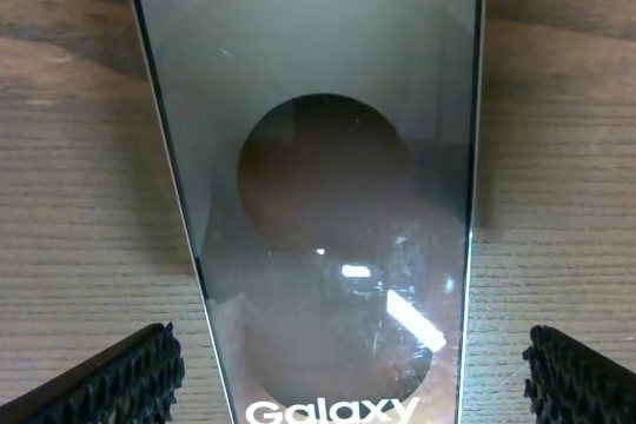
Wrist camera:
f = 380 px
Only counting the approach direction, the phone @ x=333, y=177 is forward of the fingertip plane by 0.030 m.
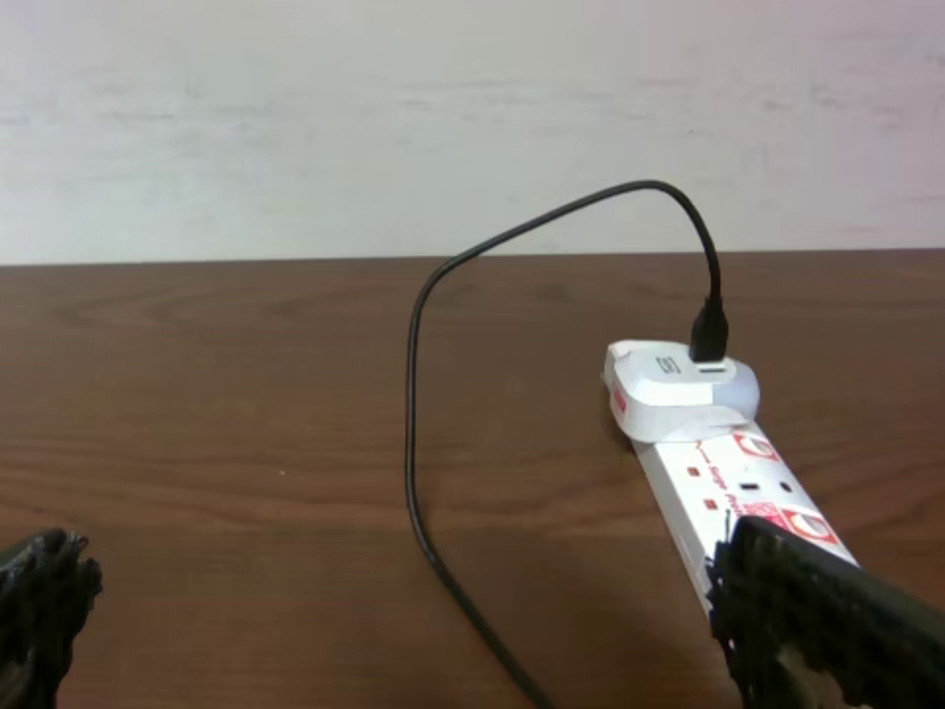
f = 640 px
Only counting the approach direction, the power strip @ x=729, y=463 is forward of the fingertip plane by 0.184 m.
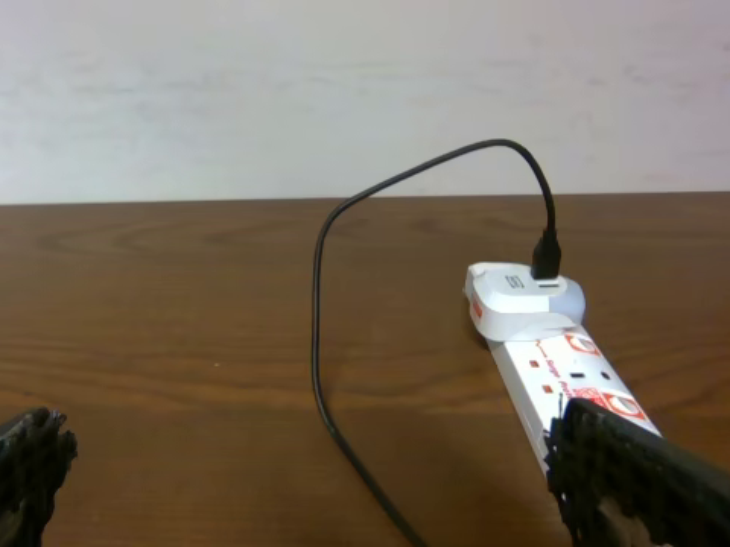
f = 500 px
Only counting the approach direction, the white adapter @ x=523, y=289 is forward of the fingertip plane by 0.221 m.
